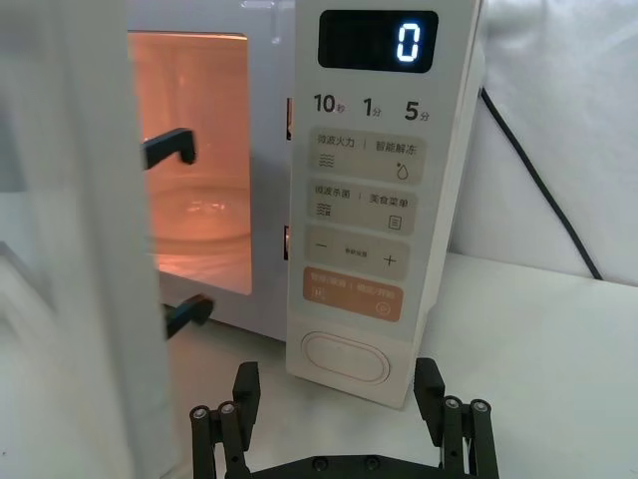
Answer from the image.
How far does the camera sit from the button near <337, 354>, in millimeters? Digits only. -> 245
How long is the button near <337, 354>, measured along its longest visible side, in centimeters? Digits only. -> 5.6
